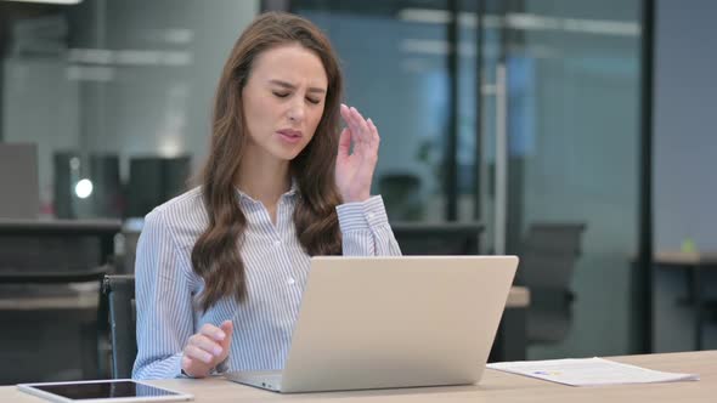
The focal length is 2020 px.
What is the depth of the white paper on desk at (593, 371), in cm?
349.1
